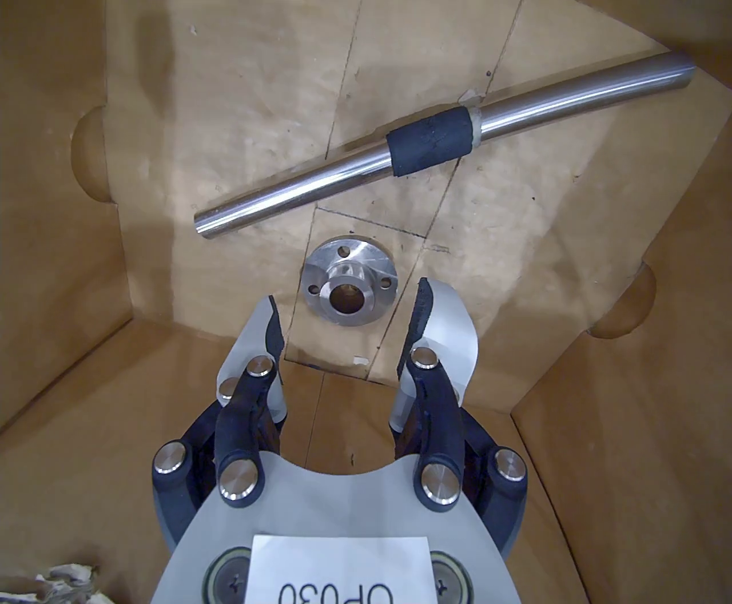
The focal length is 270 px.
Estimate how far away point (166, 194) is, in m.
0.142
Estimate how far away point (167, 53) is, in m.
0.110
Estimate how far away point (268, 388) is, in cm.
8.1
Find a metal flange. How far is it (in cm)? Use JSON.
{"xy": [349, 282], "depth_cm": 14.8}
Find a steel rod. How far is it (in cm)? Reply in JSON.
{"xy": [319, 179], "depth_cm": 12.1}
